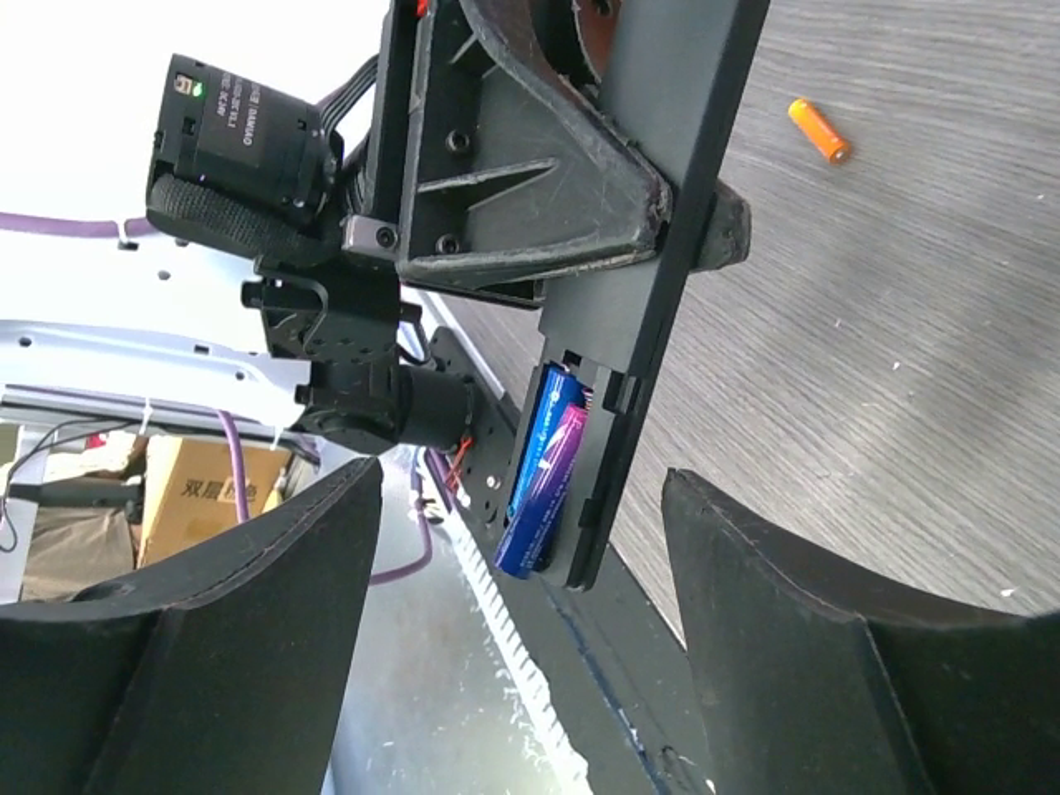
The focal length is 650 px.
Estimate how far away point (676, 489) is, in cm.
13.5
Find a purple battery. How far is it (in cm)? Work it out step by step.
Pixel: (527, 534)
Edges: (509, 573), (587, 411)
Apparent span = sqrt((587 - 509)^2 + (573 - 411)^2) = 180 px
Real span: about 4.3 cm
Depth = focal length * real span / apparent span = 650 * 4.3 / 180 = 15.5 cm
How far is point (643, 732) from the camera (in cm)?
34.1
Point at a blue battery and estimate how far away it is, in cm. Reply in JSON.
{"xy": [560, 390], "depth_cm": 15.4}
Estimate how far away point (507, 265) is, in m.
0.155
